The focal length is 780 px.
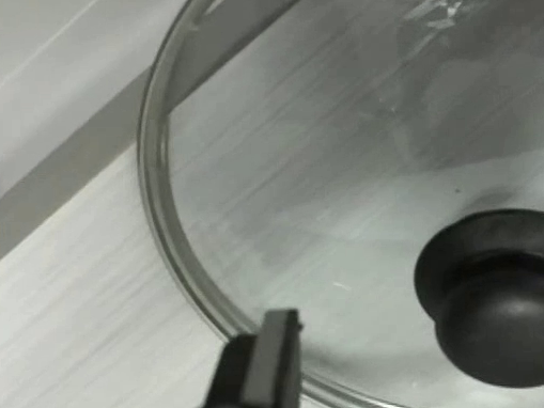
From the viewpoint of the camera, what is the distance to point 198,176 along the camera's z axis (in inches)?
11.40

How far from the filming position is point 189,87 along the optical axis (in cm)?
26.8

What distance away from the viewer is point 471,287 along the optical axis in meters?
0.210

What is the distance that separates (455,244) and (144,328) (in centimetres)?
15.3

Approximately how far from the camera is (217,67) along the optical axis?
26.7 centimetres

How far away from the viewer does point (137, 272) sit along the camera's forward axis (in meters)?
0.309

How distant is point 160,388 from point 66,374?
0.041 meters

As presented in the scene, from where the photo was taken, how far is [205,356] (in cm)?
34.2

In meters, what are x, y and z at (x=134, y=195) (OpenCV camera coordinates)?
(-0.049, -0.003, 0.290)

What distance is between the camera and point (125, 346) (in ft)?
1.073

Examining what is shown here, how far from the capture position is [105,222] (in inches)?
11.52

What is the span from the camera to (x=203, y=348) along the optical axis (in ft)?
1.114

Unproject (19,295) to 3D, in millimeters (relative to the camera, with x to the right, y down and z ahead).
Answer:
(-92, 34, 300)

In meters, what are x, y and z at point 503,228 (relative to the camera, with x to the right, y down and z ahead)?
(0.065, 0.007, 0.214)
